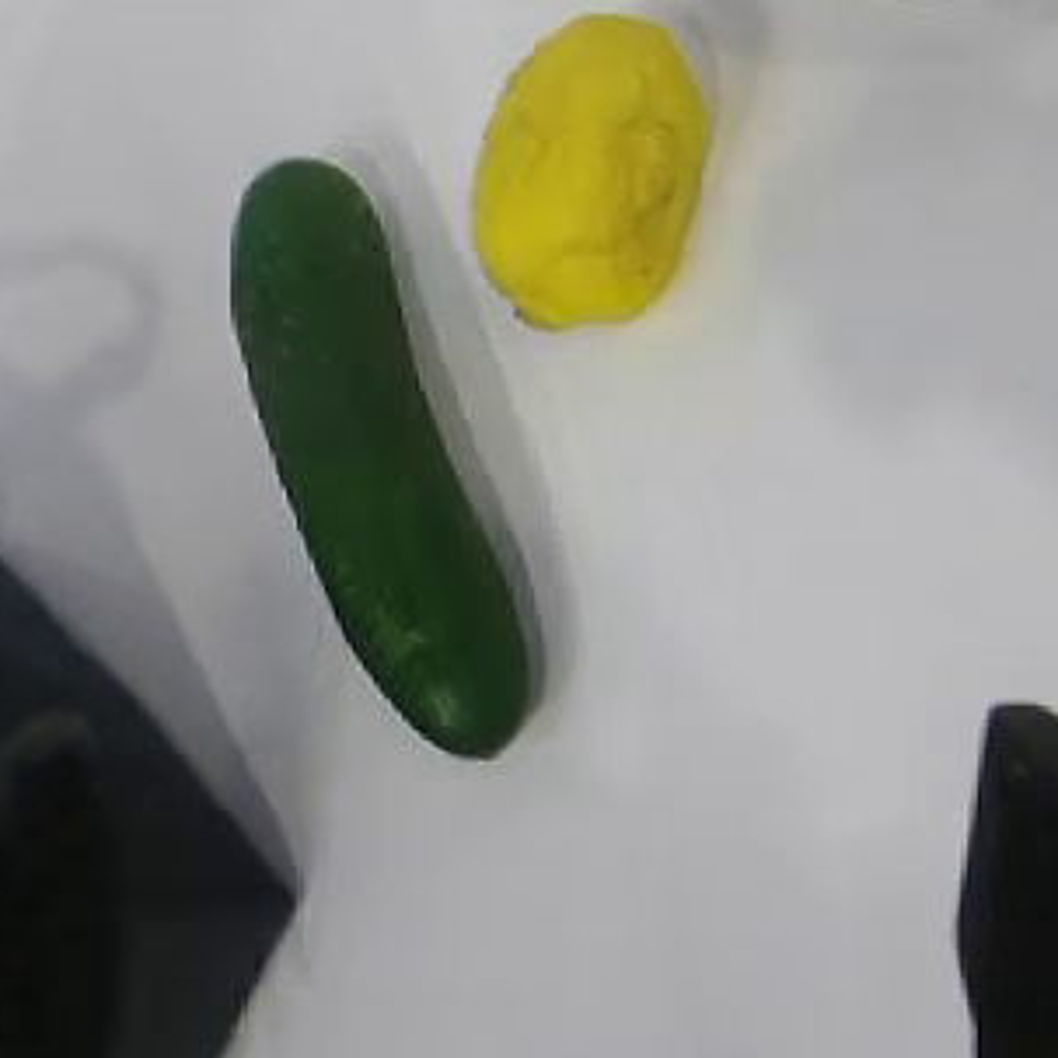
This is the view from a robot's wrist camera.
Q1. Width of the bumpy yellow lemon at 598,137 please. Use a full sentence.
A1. The span of the bumpy yellow lemon at 598,137 from edge to edge is 1.8 inches.

